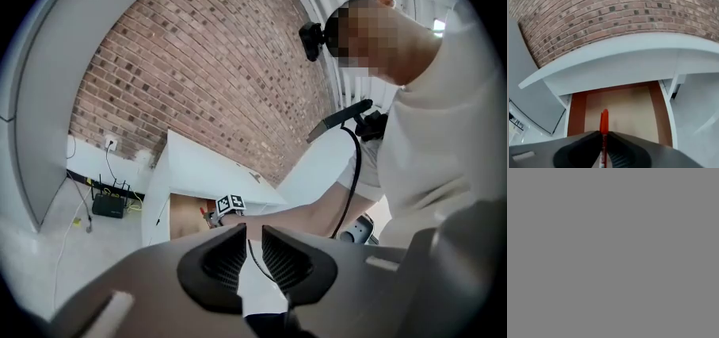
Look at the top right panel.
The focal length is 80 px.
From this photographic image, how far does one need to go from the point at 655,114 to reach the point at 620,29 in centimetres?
65.5

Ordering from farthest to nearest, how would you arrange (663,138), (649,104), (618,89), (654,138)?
1. (618,89)
2. (649,104)
3. (654,138)
4. (663,138)

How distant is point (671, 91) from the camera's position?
17.4 centimetres

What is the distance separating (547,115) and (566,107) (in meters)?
0.888

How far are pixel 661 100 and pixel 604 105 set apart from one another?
0.681 ft

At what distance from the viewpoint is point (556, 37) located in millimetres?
577

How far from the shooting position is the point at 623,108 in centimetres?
28.5

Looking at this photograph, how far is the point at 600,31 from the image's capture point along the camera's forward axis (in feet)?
1.908

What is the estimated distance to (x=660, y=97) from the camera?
199 mm

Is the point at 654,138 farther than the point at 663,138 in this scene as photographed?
Yes

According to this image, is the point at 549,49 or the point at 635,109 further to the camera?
the point at 549,49

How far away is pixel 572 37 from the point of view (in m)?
0.597

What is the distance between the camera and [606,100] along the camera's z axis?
0.310 m

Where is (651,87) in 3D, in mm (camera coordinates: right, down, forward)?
(140, 12, 268)

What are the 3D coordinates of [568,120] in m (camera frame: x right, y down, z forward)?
(-0.138, 0.110, 0.189)

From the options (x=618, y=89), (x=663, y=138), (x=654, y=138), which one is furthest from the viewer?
(x=618, y=89)

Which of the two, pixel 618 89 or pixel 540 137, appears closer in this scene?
pixel 618 89

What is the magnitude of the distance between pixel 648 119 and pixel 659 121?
0.156 feet

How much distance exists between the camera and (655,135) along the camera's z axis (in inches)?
8.52

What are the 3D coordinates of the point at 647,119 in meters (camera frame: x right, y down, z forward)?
(0.127, 0.126, 0.249)

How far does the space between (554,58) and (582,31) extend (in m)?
0.451

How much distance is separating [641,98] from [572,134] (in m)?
0.281

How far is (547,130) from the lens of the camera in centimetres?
61.2
